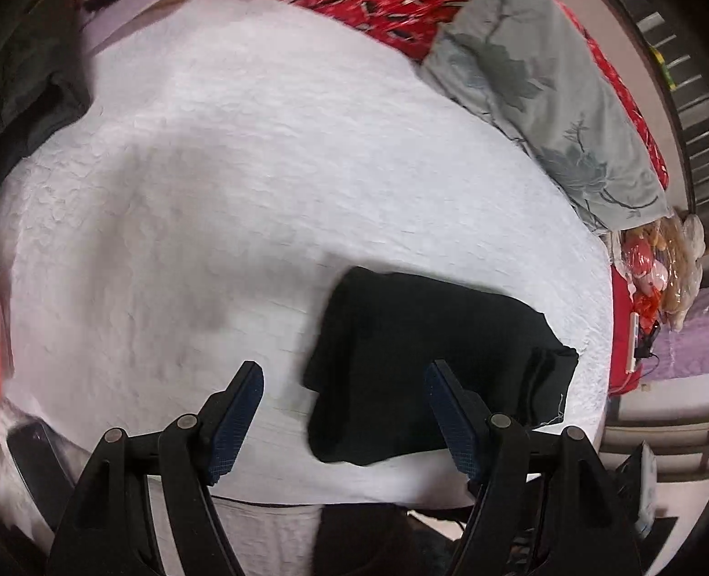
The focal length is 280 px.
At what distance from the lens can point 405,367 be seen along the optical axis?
191mm

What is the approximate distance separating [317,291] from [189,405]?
11.9 centimetres

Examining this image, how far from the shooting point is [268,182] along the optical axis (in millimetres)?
189

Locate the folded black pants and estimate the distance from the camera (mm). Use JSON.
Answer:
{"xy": [395, 356], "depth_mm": 189}

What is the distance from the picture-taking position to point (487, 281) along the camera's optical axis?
0.875 ft

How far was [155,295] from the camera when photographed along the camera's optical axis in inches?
5.70

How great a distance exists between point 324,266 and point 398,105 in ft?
0.73

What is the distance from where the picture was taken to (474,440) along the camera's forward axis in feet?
0.22

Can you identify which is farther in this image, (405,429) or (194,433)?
(405,429)

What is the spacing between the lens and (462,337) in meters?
0.21

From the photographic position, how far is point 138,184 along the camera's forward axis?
0.15 m

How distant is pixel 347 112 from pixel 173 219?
0.19m

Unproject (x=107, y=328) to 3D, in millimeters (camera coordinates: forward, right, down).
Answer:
(129, -161, 26)

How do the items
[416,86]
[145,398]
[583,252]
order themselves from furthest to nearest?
[583,252] > [416,86] > [145,398]

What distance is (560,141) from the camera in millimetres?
340

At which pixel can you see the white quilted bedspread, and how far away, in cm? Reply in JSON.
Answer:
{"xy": [312, 174], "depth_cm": 20.5}

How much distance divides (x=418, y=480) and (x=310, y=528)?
109 millimetres

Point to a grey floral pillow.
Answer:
[552, 106]

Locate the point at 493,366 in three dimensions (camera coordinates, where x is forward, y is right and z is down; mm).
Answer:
(227, 127, 71)

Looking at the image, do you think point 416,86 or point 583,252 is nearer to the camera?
point 416,86
